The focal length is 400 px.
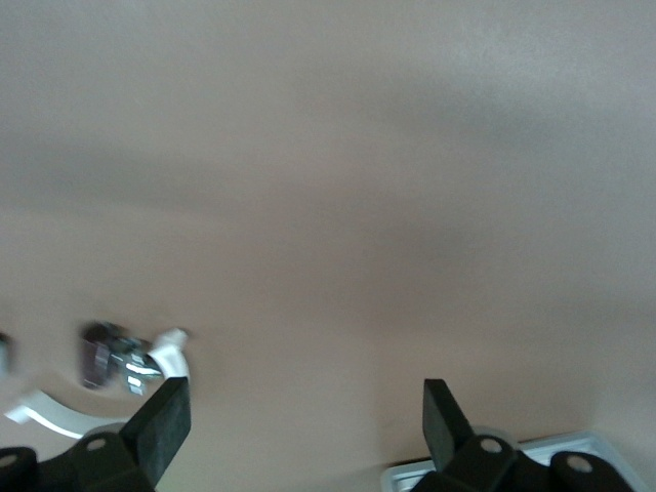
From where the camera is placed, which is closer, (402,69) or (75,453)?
(75,453)

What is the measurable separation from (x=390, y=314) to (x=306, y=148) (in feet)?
0.60

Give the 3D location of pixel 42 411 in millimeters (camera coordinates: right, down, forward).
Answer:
(-294, 164, 402)

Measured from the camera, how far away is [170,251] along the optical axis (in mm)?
345

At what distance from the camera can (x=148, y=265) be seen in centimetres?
35.0

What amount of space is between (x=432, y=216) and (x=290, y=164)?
13.1 centimetres

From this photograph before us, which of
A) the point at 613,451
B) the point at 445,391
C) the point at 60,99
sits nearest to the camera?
the point at 445,391

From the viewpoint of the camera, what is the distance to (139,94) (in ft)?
0.93

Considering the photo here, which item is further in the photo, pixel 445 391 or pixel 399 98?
pixel 399 98

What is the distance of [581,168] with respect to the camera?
33.9cm

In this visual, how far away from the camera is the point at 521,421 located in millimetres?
497

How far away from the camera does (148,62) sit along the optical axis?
275 millimetres

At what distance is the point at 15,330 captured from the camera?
0.37m

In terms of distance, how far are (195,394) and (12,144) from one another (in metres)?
0.28

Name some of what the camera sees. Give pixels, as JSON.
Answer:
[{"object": "white ring", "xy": [169, 354]}]

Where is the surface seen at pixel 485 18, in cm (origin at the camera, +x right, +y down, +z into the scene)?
(10.9, -16.4, 27.9)

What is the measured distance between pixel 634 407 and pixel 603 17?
46.8 centimetres

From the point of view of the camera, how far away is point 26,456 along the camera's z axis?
0.10 metres
